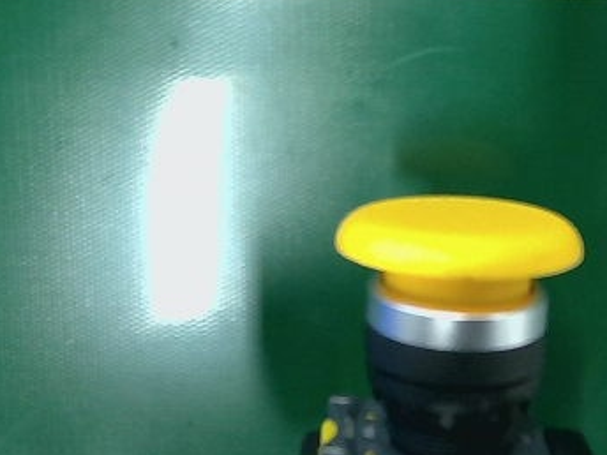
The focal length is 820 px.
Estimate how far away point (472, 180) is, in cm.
17.1
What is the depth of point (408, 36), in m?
0.17
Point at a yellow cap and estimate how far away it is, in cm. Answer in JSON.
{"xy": [463, 253], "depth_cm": 13.5}
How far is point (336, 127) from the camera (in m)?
0.17
